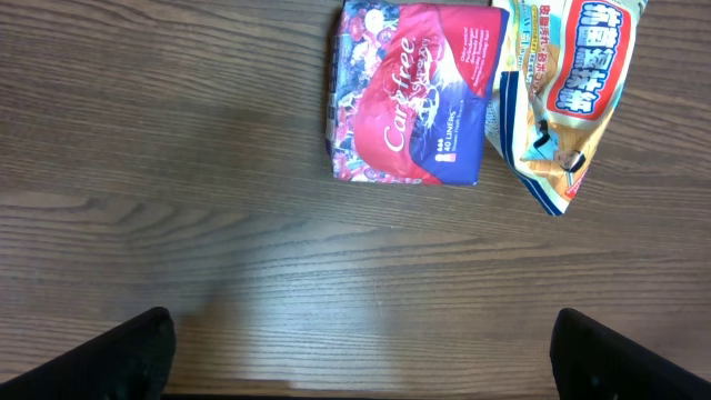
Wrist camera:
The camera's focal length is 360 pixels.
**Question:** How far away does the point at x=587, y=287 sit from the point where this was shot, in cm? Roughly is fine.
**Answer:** 40

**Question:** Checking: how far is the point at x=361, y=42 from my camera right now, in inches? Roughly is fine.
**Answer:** 10

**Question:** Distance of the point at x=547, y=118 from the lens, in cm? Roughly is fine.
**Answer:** 28

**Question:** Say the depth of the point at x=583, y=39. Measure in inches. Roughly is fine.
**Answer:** 10

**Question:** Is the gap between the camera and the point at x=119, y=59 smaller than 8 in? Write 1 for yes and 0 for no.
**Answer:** 0

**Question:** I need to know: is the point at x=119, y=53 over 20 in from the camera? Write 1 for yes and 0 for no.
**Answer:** 0

